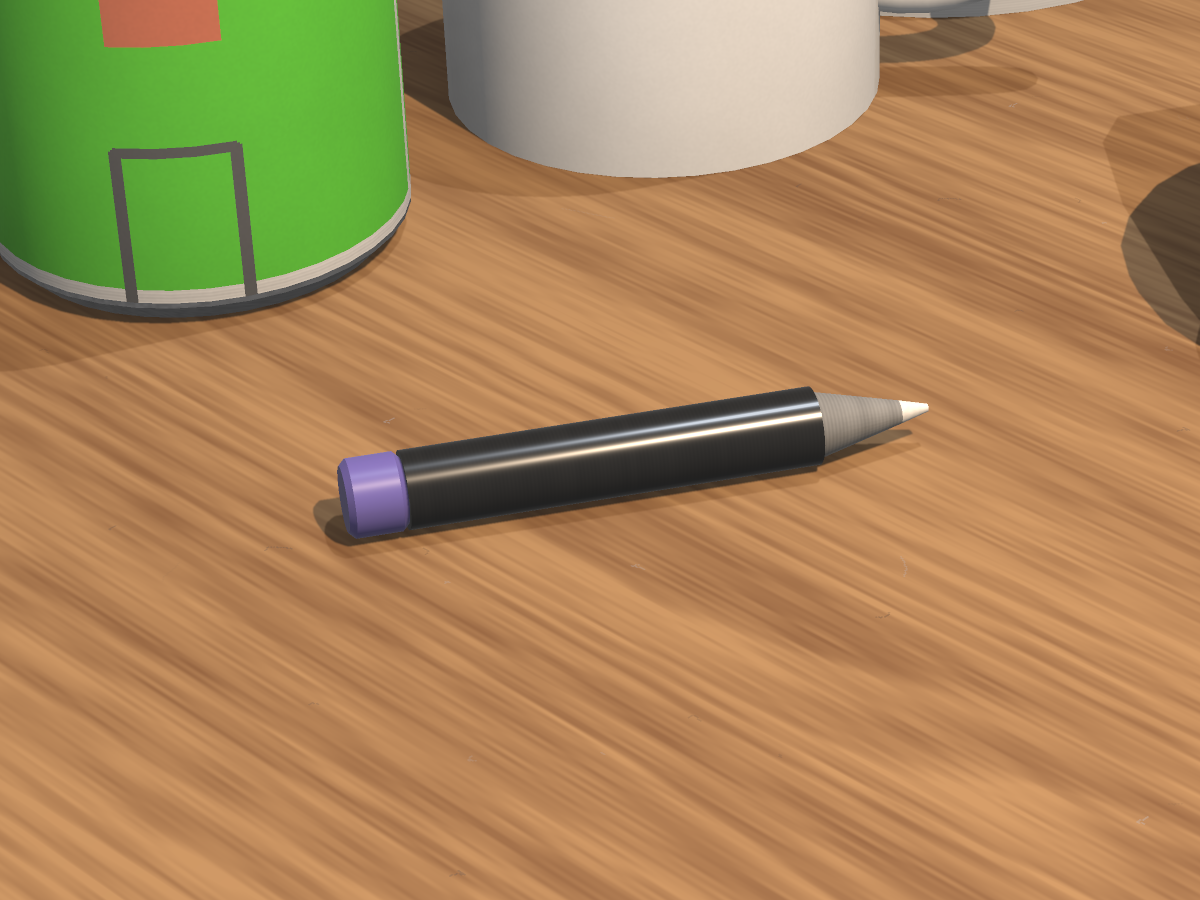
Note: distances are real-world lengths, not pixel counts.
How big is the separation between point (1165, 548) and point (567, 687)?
0.308 ft

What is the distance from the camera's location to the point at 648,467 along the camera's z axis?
0.538m

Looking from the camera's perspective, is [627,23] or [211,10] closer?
[211,10]

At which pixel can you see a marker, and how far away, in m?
(606, 458), 0.536 m

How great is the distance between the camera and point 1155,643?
0.505 meters

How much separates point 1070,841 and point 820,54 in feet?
0.686

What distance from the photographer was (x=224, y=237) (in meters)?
0.587

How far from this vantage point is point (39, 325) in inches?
23.54

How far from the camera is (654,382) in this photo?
22.58 inches

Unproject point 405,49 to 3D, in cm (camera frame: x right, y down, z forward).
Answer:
(-3.8, -7.8, 68.6)

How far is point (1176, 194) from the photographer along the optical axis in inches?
24.49

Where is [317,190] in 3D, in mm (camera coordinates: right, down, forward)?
(-47, -43, 591)

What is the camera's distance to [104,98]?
57.3cm

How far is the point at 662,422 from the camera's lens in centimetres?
53.9

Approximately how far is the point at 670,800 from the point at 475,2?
0.675 ft

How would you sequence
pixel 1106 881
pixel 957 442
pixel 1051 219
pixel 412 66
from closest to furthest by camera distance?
pixel 1106 881
pixel 957 442
pixel 1051 219
pixel 412 66

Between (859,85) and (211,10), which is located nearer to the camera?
(211,10)

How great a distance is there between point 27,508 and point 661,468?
9.9 centimetres
